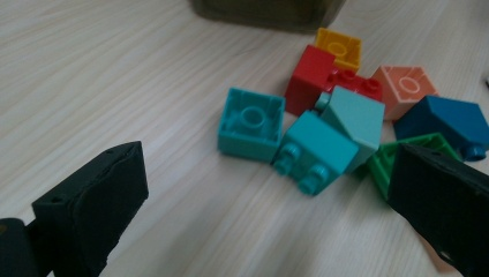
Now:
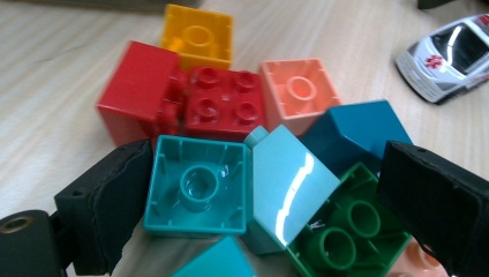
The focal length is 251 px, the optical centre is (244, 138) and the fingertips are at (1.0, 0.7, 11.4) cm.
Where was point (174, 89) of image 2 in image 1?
[329, 76]
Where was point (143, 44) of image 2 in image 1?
[315, 48]
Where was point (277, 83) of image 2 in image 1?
[392, 80]
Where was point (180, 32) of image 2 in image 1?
[326, 45]
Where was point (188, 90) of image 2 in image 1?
[334, 80]
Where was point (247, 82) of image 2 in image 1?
[373, 85]
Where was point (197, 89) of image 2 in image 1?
[339, 80]
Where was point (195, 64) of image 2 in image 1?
[336, 65]
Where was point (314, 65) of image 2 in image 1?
[418, 71]
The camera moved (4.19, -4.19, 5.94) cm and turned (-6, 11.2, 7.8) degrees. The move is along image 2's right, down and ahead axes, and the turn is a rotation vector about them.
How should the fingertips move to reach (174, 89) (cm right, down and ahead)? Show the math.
Match in image 1: (329, 76)
Lens distortion: small
Without the rotation = (329, 76) rotated by (6, -11.2, -7.8) degrees = (268, 43)
Disparity in x = 268 - 174 = 94 px
Pixels from centre = 268 - 244 = 24 px
Depth = (focal length · move right - pixels from centre · move ahead) / disparity = (251 · 4.19 - 24 · 5.94) / 94 = (1051.69 - 142.56) / 94 = 909.13 / 94 = 9.7 cm
Right of the camera = (x - centre x) · depth / focal length = (174 - 244) · 9.7 / 251 = -2.7 cm
Down from the camera = (y - centre y) · depth / focal length = (89 - 138) · 9.7 / 251 = -1.9 cm
From the fingertips = (right, down, depth) - fingertips = (-2.7, -1.9, 9.7) - (1.0, 0.7, 11.4) = (-3.7, -2.6, -1.7) cm
Between the fingers? no
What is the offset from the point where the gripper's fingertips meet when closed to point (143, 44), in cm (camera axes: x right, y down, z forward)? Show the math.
Match in image 1: (315, 48)
Lens distortion: small
Without the rotation = (315, 48) rotated by (6, -11.2, -7.8) degrees = (252, 15)
Disparity in x = 252 - 143 = 109 px
Pixels from centre = 252 - 244 = 8 px
Depth = (focal length · move right - pixels from centre · move ahead) / disparity = (251 · 4.19 - 8 · 5.94) / 109 = (1051.69 - 47.52) / 109 = 1004.17 / 109 = 9.2 cm
Right of the camera = (x - centre x) · depth / focal length = (143 - 244) · 9.2 / 251 = -3.7 cm
Down from the camera = (y - centre y) · depth / focal length = (44 - 138) · 9.2 / 251 = -3.4 cm
From the fingertips = (right, down, depth) - fingertips = (-3.7, -3.4, 9.2) - (1.0, 0.7, 11.4) = (-4.7, -4.1, -2.2) cm
Between the fingers? no
